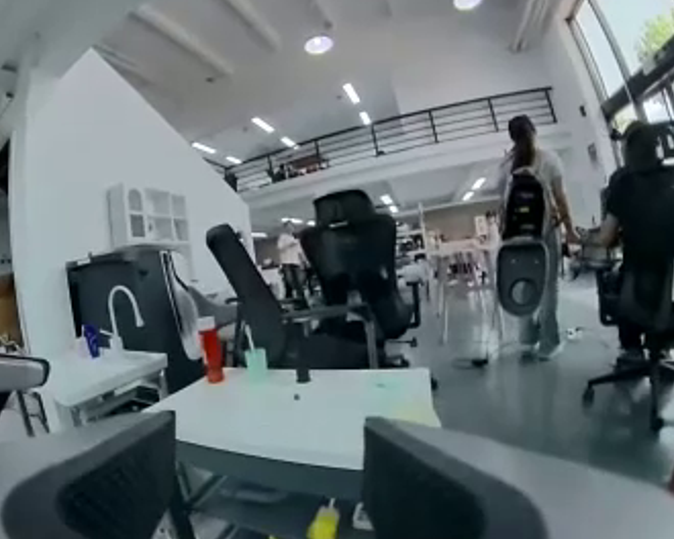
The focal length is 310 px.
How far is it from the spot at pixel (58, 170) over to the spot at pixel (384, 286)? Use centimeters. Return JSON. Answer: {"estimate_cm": 210.8}
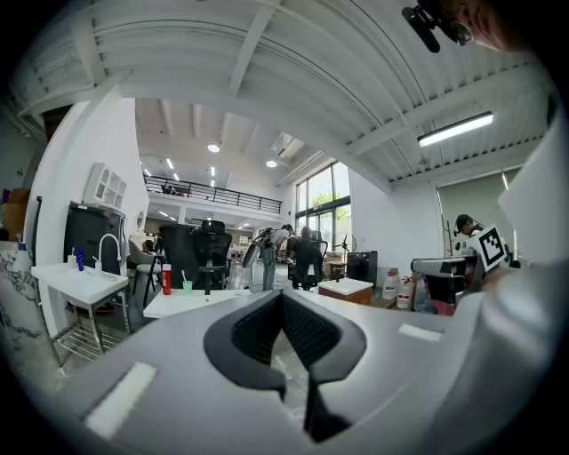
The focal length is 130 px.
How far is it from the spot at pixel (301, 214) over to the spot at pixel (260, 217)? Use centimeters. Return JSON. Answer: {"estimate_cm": 225.7}
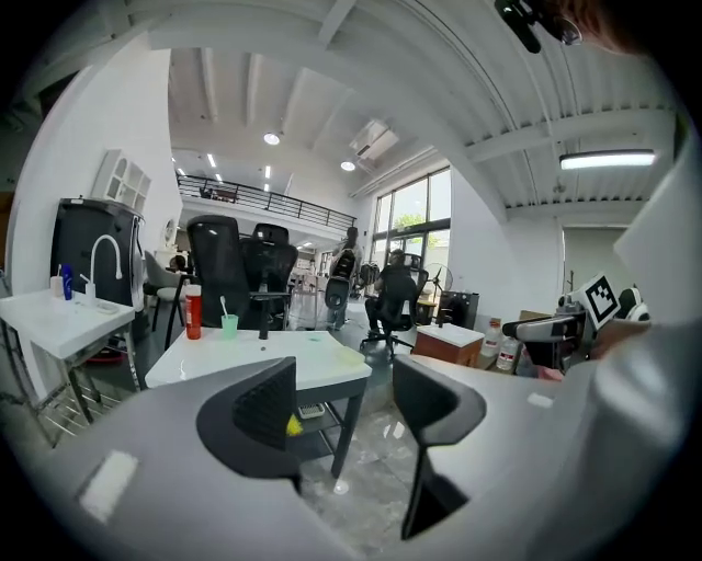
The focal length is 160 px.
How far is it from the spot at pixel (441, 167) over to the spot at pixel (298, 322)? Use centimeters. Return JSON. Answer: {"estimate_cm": 563.3}
